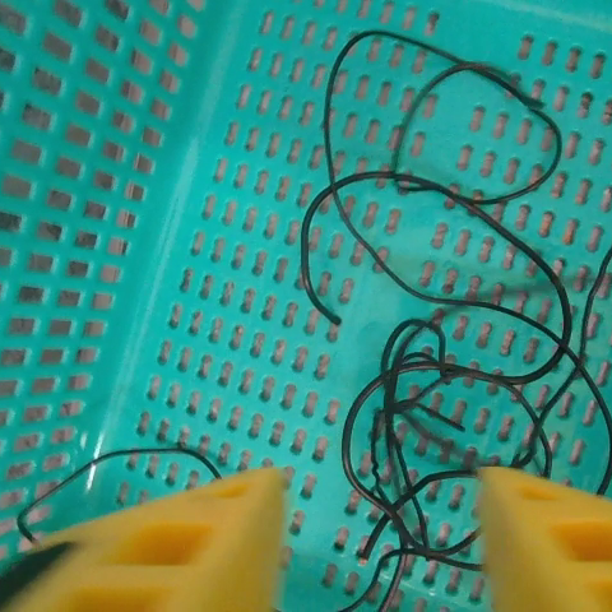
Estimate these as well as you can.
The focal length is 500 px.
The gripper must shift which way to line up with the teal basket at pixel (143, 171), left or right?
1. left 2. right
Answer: 1
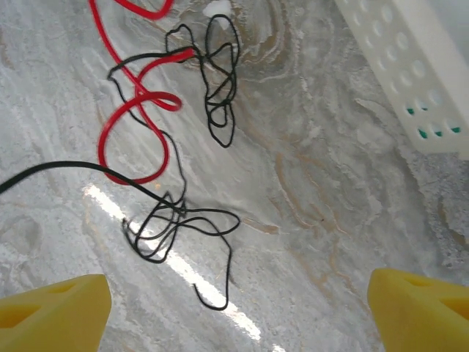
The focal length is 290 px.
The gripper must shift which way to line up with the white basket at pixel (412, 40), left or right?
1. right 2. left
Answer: 1
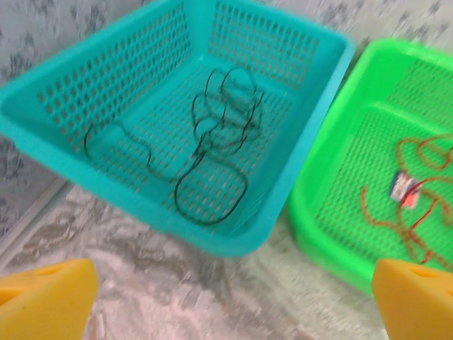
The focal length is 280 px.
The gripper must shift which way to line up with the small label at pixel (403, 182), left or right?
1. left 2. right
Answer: 2
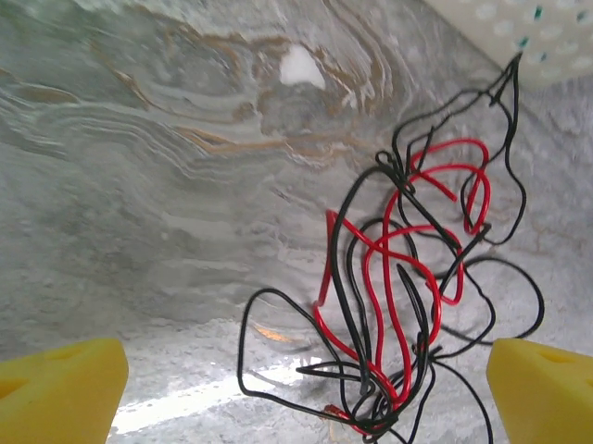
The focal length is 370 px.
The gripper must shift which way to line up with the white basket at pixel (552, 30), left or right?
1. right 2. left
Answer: 1
